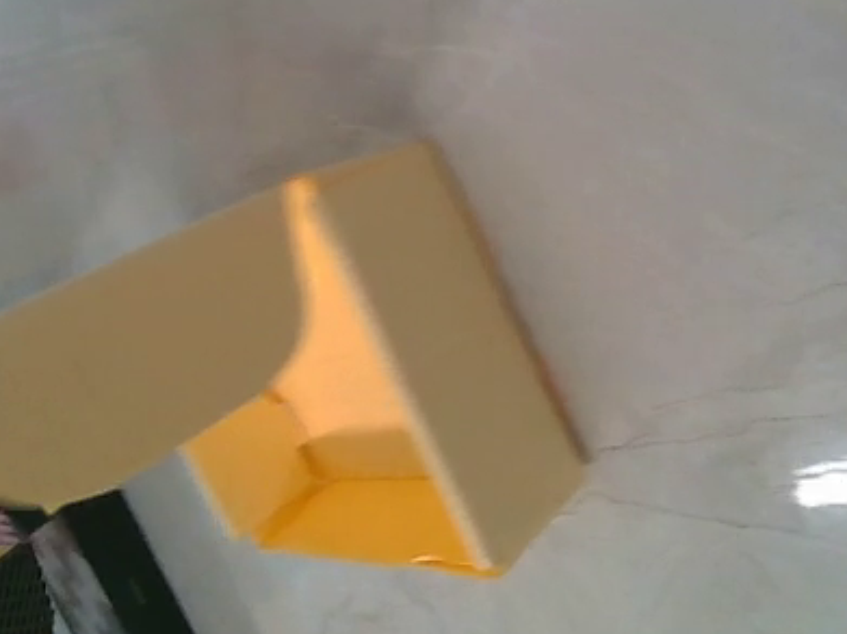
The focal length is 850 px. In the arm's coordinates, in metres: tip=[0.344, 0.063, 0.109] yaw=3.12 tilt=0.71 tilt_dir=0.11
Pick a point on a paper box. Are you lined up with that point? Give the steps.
Paper box: pixel (460, 327)
Where the gripper would land if it went straight down: (815, 230)
Offset right in the picture: about -0.074 m
Offset up in the picture: about -0.046 m
Picture right, in the arm's axes = (cos(yaw), sin(yaw)) = (cos(3.12), sin(3.12)) = (-1.000, 0.022)
Picture up, in the arm's axes = (-sin(yaw), cos(yaw)) = (-0.022, -1.000)
Move = offset right * picture right + offset up * picture up = -0.074 * (-1.000, 0.022) + (-0.046) * (-0.022, -1.000) = (0.075, 0.044) m
Goal = tip + move = (0.344, 0.063) + (0.075, 0.044) = (0.419, 0.107) m
Length of the move = sqrt(0.075^2 + 0.044^2) = 0.087 m
Lined up (within 0.02 m)? 0.087 >= 0.02, so no
